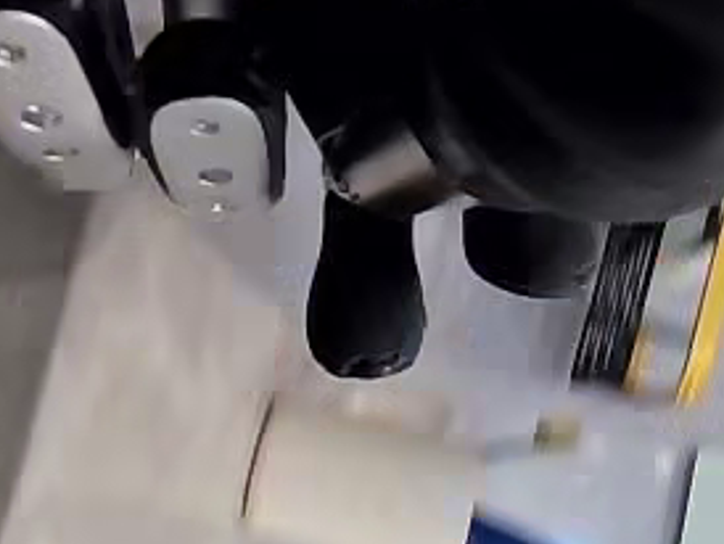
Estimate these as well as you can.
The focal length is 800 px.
depth from camera for point column 54, row 75
In inches, please. No need to be exact. Write numbers in words.
Answer:
four inches
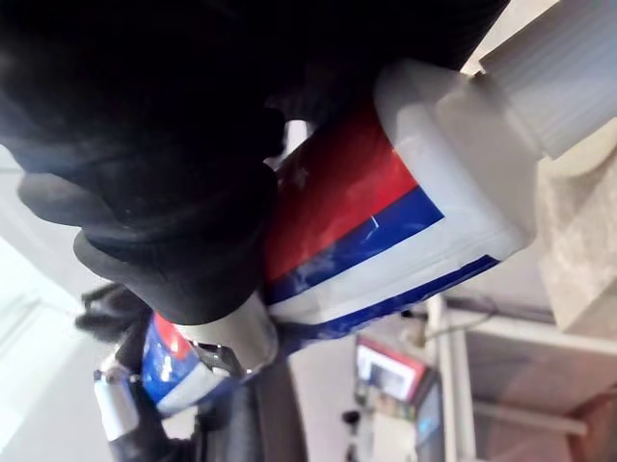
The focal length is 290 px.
depth from camera for point column 256, row 367
In inches, please. No need to be exact. Write numbers in words.
Answer:
four inches
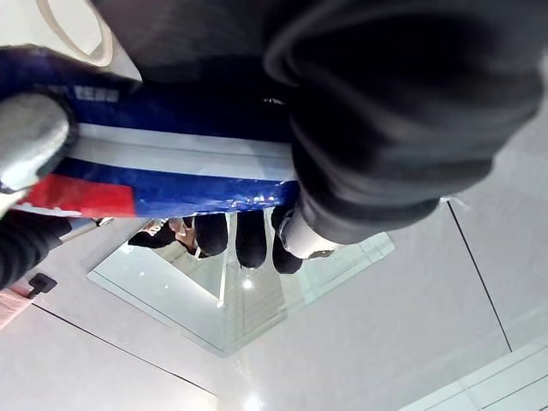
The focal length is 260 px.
depth from camera for point column 111, row 209
In inches, please. No need to be exact. Write numbers in words.
Answer:
four inches
